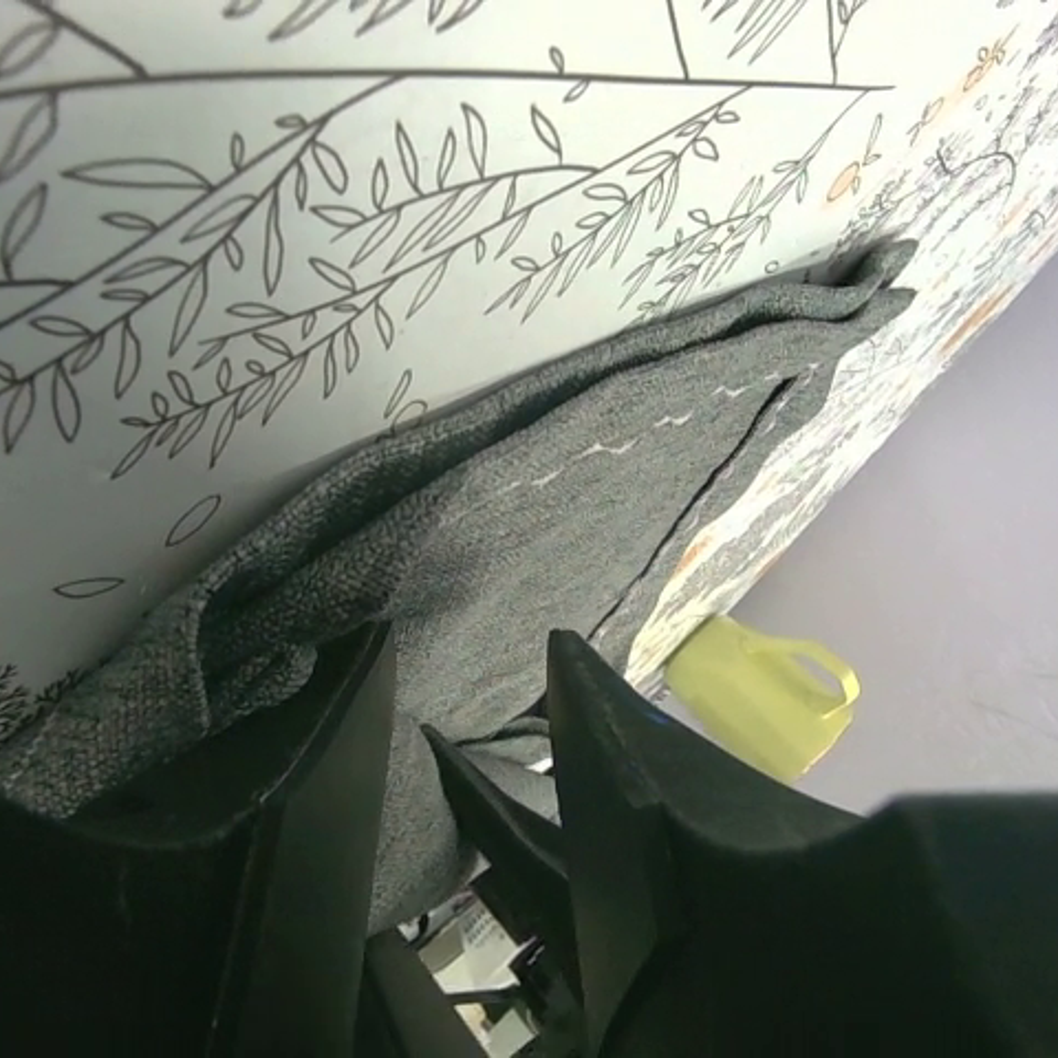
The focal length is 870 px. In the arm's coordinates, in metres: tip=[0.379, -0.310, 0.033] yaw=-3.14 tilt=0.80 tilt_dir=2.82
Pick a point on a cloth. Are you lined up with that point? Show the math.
Cloth: at (532, 512)
Where the gripper would land, going straight down: (426, 602)
Error right in the image: about 0.026 m
Error up in the image: about 0.000 m
Image right, in the arm's axes = (cos(yaw), sin(yaw)) = (cos(-3.14), sin(-3.14)) = (-1.000, -0.002)
Image up, in the arm's axes = (-sin(yaw), cos(yaw)) = (0.002, -1.000)
Move = error right * image right + error up * image up = 0.026 * (-1.000, -0.002) + 0.000 * (0.002, -1.000) = (-0.026, 0.000) m
Goal = tip + move = (0.379, -0.310) + (-0.026, 0.000) = (0.353, -0.310) m
Length of the move = sqrt((-0.026)^2 + 0.000^2) = 0.026 m
Lined up (within 0.02 m)? 0.026 >= 0.02, so no
